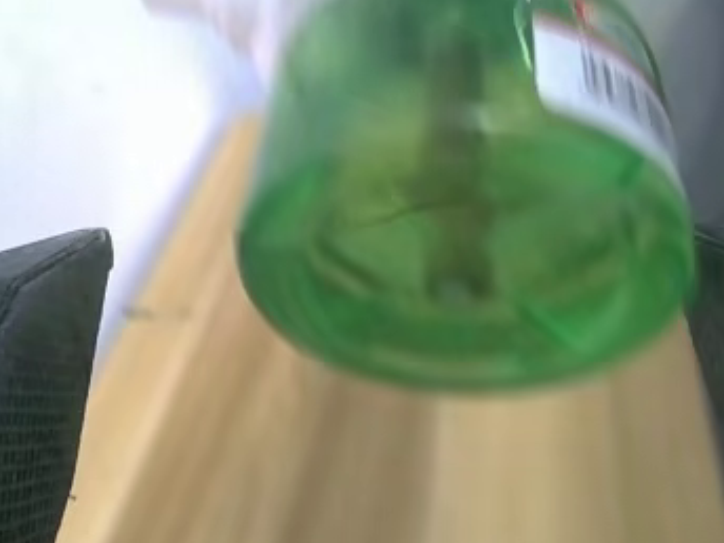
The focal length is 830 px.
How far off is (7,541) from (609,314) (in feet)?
0.201

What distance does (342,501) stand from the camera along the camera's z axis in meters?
0.355

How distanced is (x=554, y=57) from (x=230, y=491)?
33.0 centimetres

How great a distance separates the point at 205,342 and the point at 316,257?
1.294 feet

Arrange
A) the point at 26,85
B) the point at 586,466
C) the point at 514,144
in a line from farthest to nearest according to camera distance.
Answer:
1. the point at 26,85
2. the point at 586,466
3. the point at 514,144

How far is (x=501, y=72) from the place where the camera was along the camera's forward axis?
0.078 m

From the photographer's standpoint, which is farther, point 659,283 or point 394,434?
point 394,434

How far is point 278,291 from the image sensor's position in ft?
0.292

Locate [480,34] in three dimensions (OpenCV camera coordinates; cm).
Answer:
(1.2, -2.3, 8.1)

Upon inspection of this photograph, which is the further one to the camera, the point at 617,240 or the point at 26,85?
the point at 26,85

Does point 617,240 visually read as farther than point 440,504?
No

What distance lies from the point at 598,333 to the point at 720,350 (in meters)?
0.013

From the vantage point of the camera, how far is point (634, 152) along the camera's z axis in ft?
0.263

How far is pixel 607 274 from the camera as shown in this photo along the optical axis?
88 mm

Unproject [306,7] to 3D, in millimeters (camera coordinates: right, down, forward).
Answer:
(-7, -31, 95)

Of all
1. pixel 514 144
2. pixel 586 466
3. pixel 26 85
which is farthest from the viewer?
pixel 26 85

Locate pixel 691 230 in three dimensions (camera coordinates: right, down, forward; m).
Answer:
(0.037, -0.005, 0.095)

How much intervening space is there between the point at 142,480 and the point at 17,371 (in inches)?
13.76

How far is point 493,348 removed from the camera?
0.308ft

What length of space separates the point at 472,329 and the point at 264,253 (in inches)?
0.96

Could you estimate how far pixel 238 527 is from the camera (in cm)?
36.2

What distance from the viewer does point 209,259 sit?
543 mm

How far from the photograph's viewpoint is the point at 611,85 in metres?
0.082
